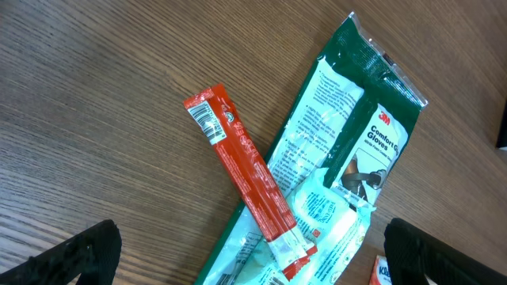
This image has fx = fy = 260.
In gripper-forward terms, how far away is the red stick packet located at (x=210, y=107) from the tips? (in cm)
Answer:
Estimated 11.3 centimetres.
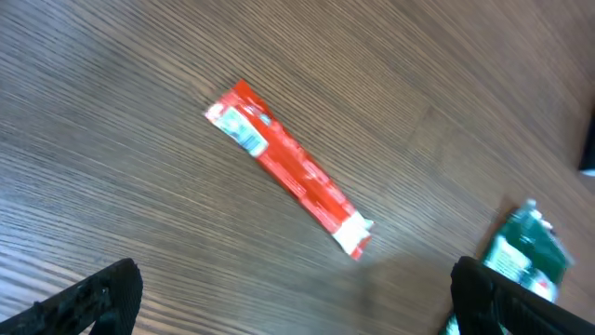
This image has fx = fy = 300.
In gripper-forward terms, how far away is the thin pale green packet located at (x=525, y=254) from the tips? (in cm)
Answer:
Estimated 17.6 centimetres.
